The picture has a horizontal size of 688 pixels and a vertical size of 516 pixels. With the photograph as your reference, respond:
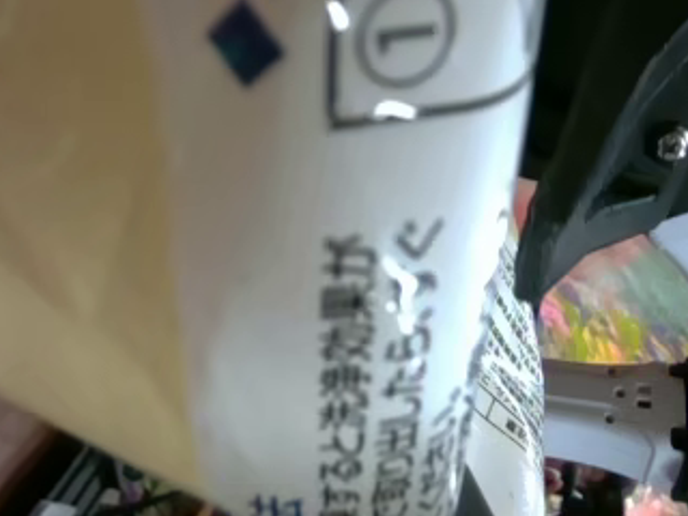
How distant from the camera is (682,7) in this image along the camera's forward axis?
10.2 cm

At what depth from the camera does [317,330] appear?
0.218ft

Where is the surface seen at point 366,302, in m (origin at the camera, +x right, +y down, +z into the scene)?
(0.002, 0.004, 0.065)

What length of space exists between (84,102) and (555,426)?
0.380 metres

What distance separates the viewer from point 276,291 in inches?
2.59

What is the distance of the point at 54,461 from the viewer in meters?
0.401

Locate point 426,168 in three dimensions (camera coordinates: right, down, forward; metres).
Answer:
(0.007, -0.008, 0.060)

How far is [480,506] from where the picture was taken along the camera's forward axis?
3.02 inches

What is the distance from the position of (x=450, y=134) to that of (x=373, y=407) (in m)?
0.028

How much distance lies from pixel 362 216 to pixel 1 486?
37.9 cm

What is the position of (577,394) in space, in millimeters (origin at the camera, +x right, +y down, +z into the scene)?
(139, 81, 405)

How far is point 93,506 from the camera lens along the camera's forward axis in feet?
1.376

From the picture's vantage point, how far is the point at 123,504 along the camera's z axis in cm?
44.2

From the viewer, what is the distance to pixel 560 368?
0.426 meters

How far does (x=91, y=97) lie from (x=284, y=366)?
3.2 centimetres

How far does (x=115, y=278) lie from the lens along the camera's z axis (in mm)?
75
